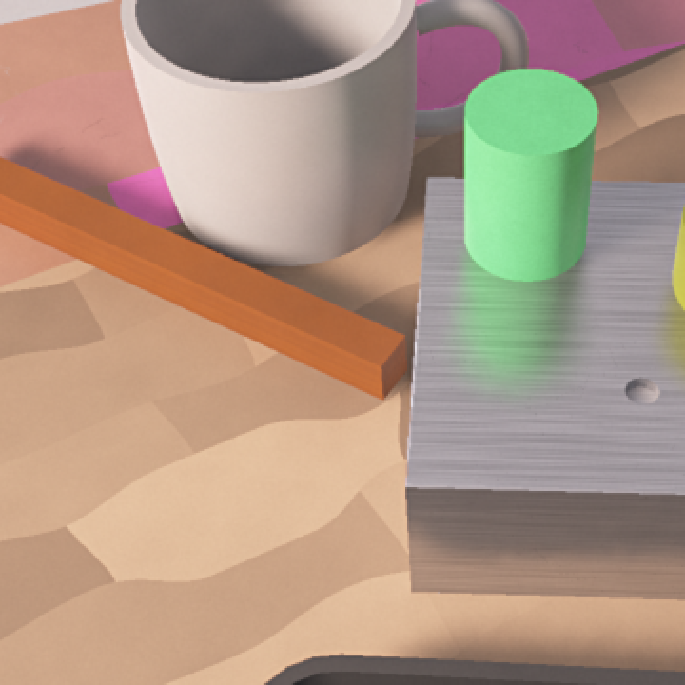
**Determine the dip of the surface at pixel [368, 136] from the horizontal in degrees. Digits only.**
88

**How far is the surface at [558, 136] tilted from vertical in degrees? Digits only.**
90

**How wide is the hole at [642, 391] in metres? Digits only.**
0.01

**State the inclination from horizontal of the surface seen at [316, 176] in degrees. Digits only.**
87

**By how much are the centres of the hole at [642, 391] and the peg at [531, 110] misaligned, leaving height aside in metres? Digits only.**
0.07

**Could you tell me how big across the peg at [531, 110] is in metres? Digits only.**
0.04

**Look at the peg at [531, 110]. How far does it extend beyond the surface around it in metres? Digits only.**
0.05

